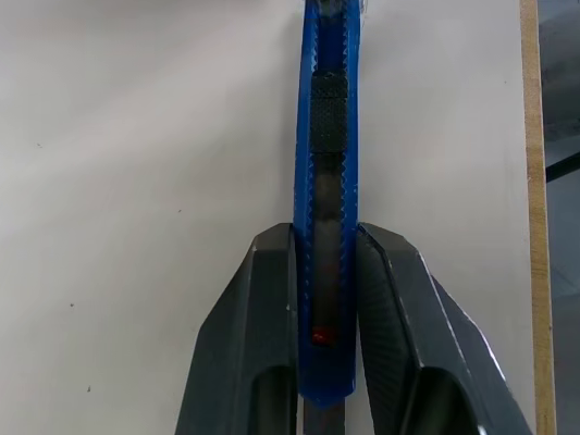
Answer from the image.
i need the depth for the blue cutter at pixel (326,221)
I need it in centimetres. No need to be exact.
Roughly 9 centimetres.

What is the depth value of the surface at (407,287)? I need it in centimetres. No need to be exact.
Around 7 centimetres.

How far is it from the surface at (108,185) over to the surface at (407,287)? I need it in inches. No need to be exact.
I get 3 inches.

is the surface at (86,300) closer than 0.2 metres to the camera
yep

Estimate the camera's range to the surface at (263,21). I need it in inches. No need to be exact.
It's roughly 5 inches from the lens.

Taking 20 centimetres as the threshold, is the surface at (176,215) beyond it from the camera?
nope

